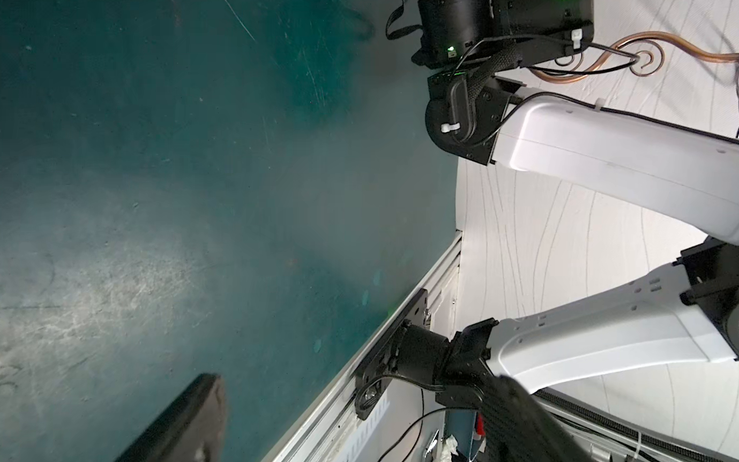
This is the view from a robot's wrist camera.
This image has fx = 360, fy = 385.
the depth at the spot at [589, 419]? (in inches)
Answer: Approximately 28.6 in.
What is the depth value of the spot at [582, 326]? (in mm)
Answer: That's 361 mm.
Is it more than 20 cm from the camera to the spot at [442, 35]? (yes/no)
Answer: yes
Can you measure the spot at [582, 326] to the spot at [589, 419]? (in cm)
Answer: I'd say 48.5 cm.
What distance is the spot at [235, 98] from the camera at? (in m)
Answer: Its depth is about 0.205 m.
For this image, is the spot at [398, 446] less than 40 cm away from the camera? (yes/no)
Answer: no
